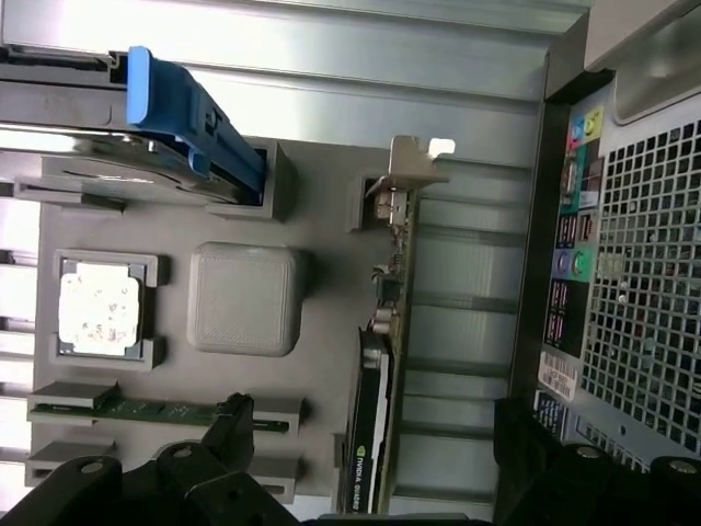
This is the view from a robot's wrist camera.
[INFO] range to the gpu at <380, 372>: 18 centimeters.
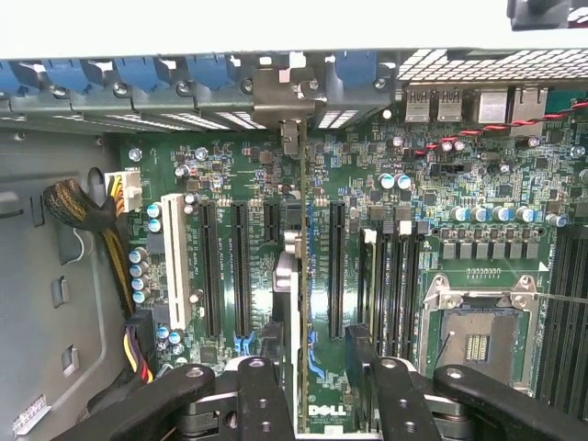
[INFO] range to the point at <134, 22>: 7 centimeters.
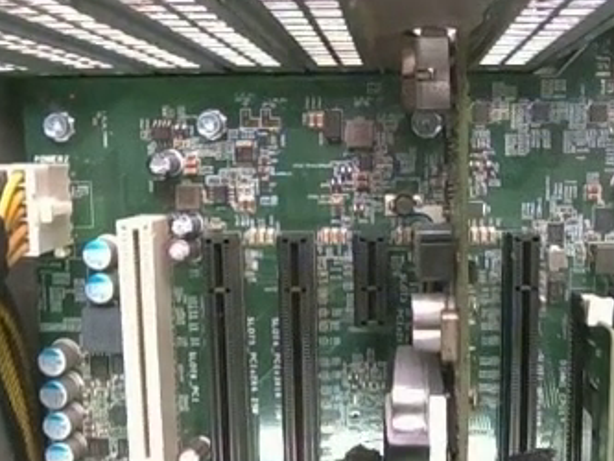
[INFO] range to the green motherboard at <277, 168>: 20 centimeters.
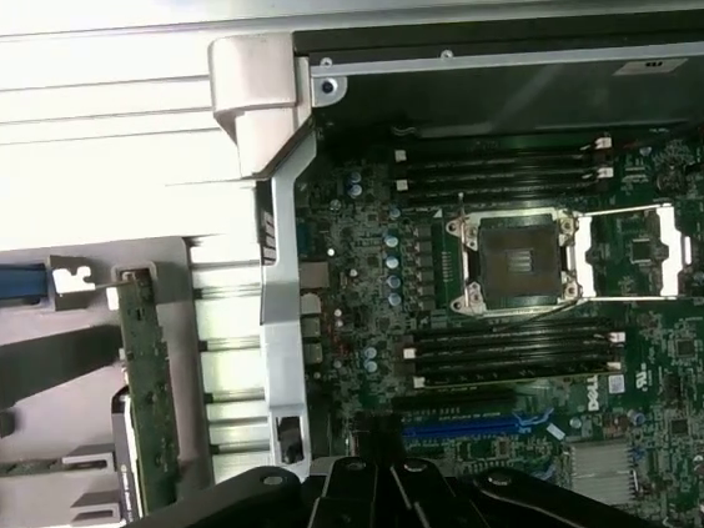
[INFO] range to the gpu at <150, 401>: 30 centimeters.
